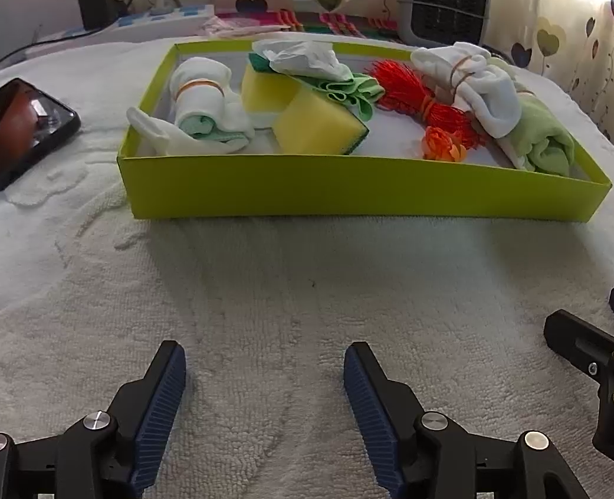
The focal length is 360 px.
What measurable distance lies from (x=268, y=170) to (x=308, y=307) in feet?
0.180

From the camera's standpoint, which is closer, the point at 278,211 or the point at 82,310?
the point at 82,310

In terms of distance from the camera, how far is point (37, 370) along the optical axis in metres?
0.103

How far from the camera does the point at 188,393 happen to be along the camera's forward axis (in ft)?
0.360

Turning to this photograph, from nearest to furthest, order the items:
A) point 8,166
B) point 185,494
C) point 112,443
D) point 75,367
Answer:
point 112,443, point 185,494, point 75,367, point 8,166

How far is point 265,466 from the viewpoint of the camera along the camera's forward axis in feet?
0.318

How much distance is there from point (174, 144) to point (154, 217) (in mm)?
33

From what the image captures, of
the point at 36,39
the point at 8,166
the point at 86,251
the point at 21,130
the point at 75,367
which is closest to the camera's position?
the point at 75,367

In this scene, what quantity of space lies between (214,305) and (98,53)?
33.3cm

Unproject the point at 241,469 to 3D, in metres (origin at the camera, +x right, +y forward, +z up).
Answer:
(-0.018, 0.095, -0.067)

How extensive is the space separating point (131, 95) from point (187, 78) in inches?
3.08

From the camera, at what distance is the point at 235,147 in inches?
6.77

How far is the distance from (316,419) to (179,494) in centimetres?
5.0

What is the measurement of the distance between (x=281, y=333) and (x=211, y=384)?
3.1cm

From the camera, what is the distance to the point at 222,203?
0.487ft

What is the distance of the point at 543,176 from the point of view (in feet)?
0.506

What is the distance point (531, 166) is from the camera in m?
0.193

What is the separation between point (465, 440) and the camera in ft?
0.230

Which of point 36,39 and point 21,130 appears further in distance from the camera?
point 36,39

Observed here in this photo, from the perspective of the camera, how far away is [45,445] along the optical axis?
0.060m

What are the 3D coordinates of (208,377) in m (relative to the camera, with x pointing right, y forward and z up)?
(-0.033, 0.114, -0.044)

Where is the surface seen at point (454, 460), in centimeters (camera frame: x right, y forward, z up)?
(3.3, 6.4, -4.4)

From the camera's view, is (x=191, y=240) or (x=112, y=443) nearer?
(x=112, y=443)
